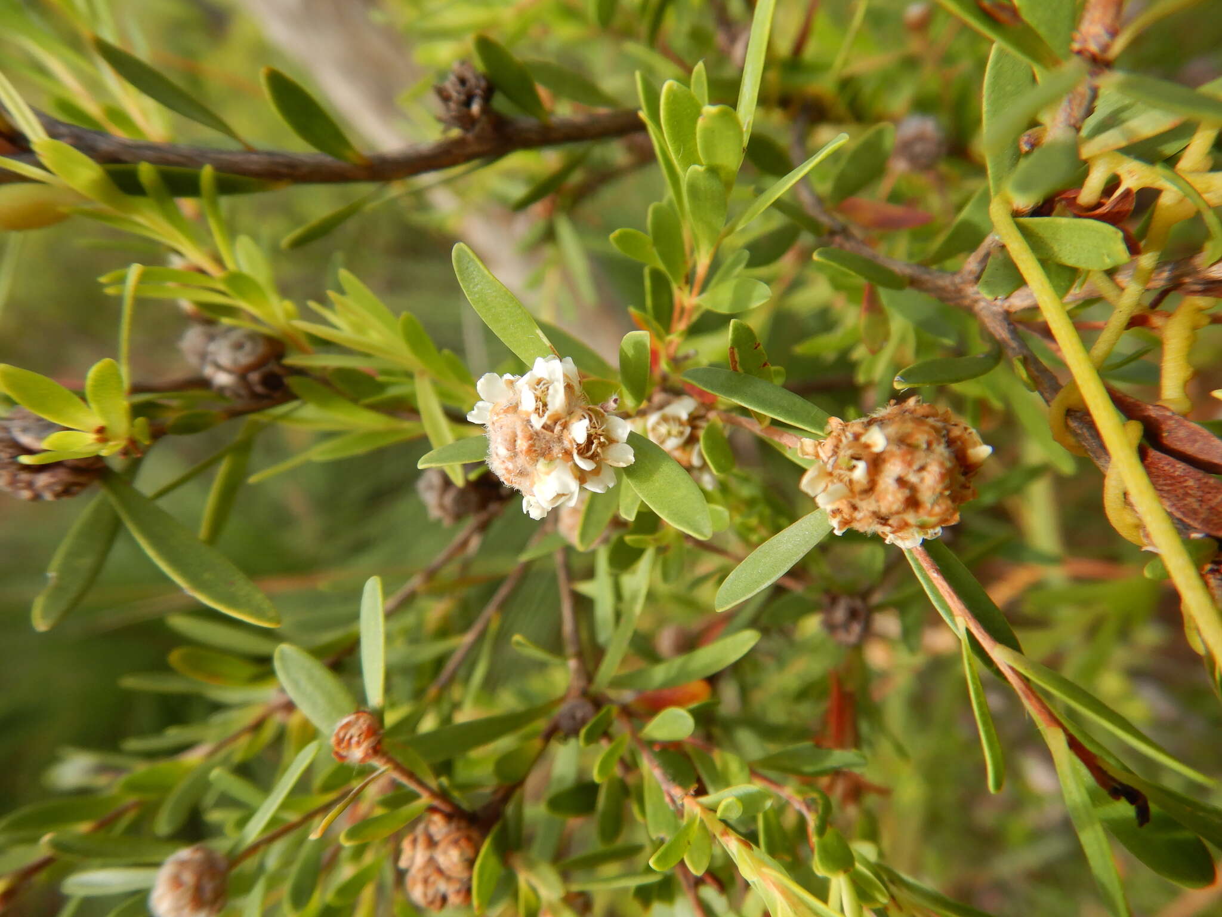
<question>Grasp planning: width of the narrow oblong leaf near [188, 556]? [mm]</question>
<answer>4 mm.</answer>
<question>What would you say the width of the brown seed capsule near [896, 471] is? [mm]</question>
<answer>12 mm.</answer>
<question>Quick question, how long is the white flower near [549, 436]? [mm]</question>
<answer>11 mm.</answer>
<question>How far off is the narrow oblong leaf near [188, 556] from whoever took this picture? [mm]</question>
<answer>64 mm.</answer>
